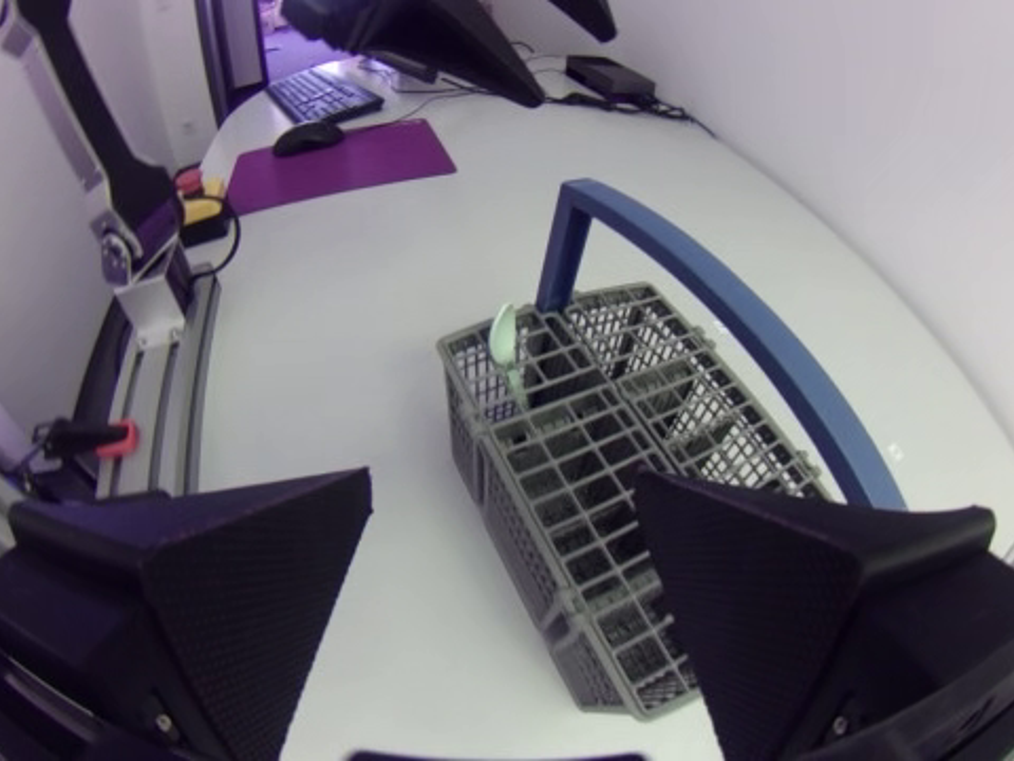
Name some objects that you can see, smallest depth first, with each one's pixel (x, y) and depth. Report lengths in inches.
- computer monitor: [461, 39]; 6.0 in
- gray plastic cutlery basket: [617, 383]; 9.6 in
- light green spoon: [503, 332]; 9.7 in
- black computer mouse: [301, 138]; 26.6 in
- purple mouse pad: [402, 151]; 27.4 in
- black keyboard: [309, 96]; 34.0 in
- black power adapter: [613, 81]; 35.4 in

